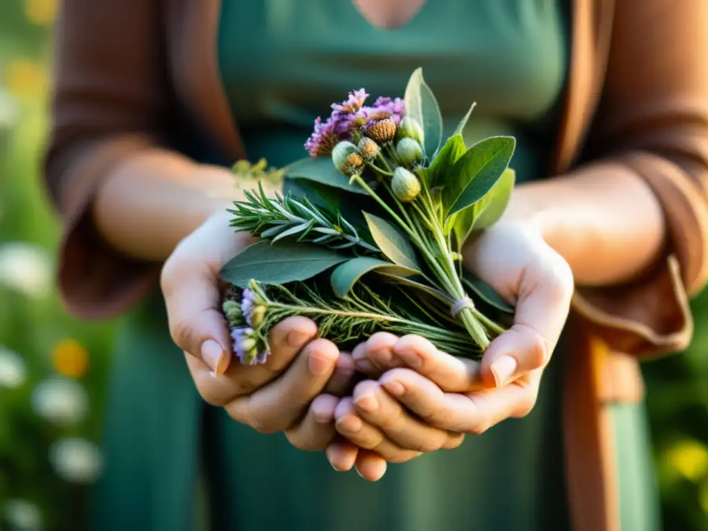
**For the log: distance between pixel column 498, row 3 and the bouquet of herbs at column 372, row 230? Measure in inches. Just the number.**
8.2

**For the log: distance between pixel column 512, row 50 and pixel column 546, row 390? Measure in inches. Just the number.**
8.3

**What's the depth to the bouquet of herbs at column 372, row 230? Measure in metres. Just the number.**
0.511

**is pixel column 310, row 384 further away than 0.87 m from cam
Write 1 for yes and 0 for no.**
0

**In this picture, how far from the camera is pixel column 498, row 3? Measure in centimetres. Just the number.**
64.7

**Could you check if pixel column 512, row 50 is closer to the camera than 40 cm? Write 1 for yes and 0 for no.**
0

